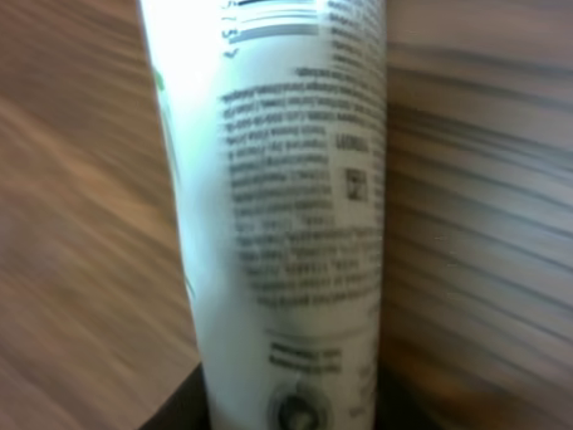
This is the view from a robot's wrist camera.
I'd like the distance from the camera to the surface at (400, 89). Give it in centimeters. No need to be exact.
Close to 10cm.
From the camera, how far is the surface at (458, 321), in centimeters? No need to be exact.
Close to 10cm.
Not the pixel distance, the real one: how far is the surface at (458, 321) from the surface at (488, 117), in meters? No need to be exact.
It comes to 0.05m.
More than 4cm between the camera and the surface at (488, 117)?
yes
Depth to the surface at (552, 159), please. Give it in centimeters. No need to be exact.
It's roughly 9cm from the lens.
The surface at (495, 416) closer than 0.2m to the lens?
yes
